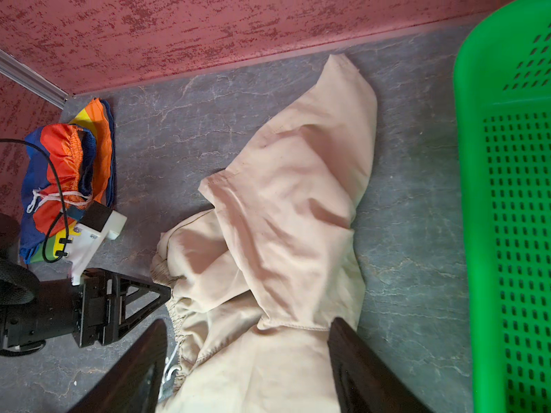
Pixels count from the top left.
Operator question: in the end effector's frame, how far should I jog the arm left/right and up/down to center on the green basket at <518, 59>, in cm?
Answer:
26.2 cm to the right, then 10.1 cm up
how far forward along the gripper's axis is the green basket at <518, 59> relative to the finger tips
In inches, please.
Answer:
7.4 in
